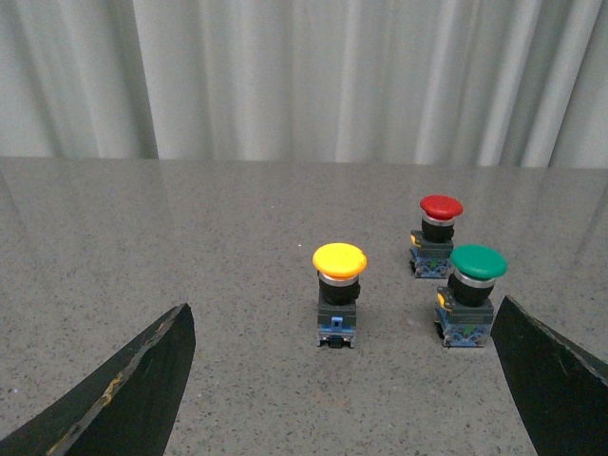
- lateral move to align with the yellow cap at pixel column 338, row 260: Right: 1.6 centimetres
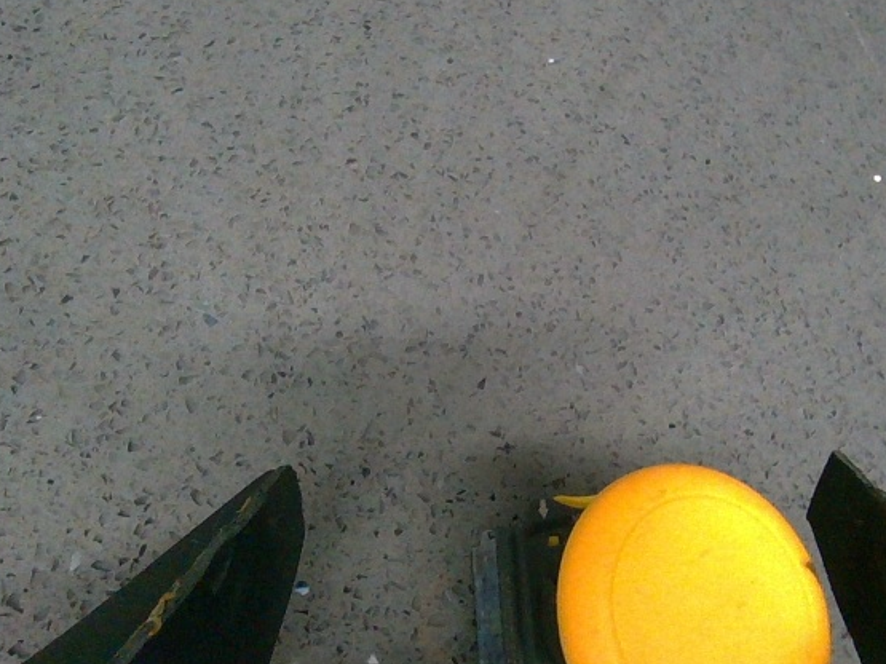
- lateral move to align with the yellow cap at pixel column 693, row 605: Right: 1.6 centimetres
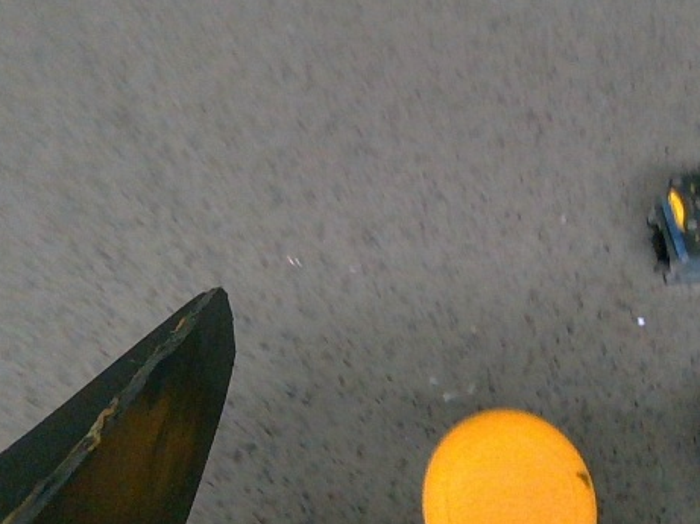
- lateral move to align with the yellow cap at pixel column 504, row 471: Right: 1.3 centimetres
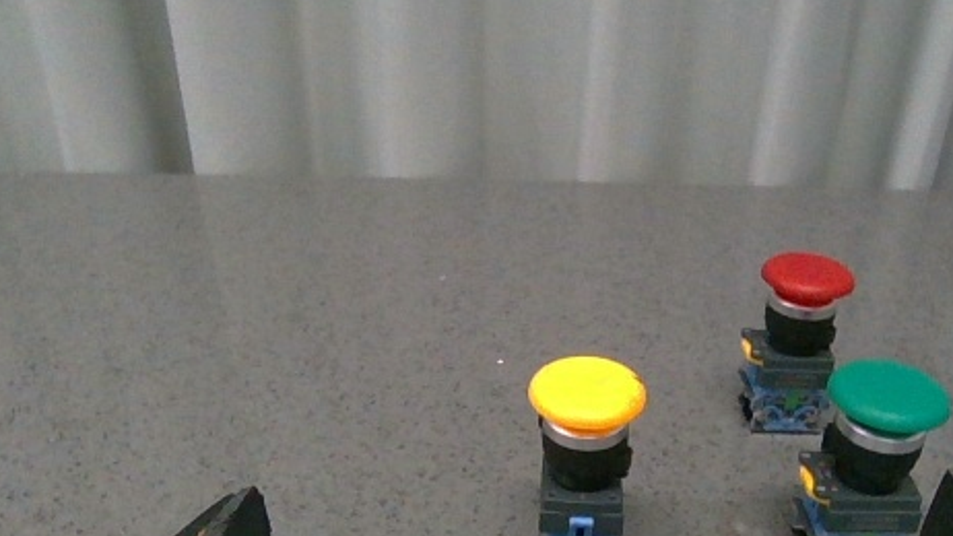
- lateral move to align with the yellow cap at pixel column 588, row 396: Right: 1.8 centimetres
